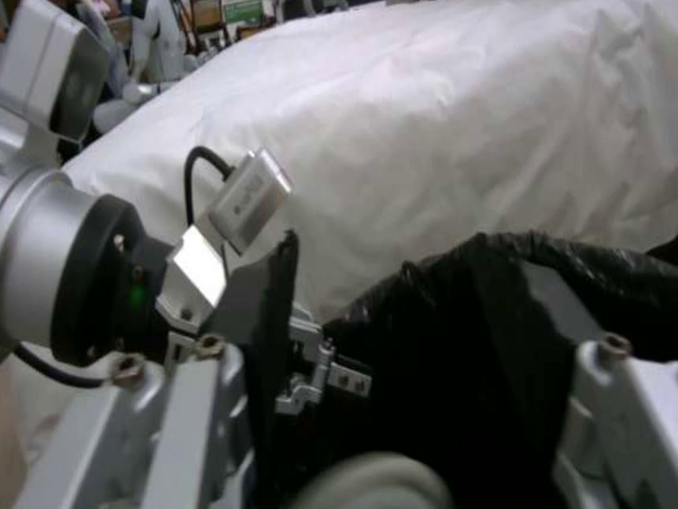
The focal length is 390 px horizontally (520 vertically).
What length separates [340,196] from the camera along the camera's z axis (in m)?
0.44

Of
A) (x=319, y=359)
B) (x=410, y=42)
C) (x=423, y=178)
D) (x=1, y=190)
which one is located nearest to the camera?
(x=1, y=190)

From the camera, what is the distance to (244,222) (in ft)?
0.85

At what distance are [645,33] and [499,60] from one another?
0.593 ft

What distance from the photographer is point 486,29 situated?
508 mm

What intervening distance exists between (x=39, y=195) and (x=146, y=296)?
2.68 inches

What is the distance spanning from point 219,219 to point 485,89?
33.1 cm

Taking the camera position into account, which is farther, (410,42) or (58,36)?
(410,42)

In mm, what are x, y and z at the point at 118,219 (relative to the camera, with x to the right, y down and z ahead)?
(-129, -15, 232)

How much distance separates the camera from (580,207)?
18.88 inches

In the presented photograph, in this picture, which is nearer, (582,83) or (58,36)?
(58,36)

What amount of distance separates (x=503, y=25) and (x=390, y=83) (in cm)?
17.5

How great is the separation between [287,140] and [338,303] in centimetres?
15.3

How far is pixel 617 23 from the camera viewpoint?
18.10 inches

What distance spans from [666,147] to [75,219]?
0.60 meters

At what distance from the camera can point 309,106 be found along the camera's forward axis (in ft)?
1.48

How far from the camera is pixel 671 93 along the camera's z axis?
1.468 feet

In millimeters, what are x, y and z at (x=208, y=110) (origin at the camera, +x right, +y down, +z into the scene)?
(-166, -139, 507)

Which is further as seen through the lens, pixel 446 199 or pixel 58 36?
pixel 446 199

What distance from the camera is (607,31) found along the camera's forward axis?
0.46 m

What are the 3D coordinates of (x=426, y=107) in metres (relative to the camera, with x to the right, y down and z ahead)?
(0.100, -0.124, 0.437)

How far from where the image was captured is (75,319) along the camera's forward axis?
21.5 centimetres

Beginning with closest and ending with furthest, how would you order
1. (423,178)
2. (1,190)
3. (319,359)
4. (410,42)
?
(1,190)
(319,359)
(423,178)
(410,42)
